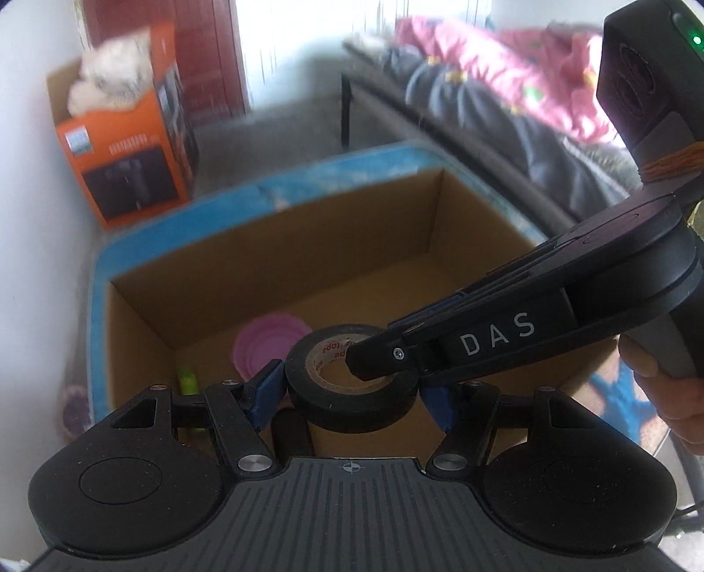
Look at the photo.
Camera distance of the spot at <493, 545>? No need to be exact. The spot at <493, 545> sits about 37 millimeters away.
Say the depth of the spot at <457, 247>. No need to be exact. It's about 319 millimeters away.
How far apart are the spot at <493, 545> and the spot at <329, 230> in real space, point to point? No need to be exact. I get 257 millimeters.
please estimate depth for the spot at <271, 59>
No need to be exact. Maybe 1439 millimeters.
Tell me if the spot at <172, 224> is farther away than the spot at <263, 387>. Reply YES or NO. YES
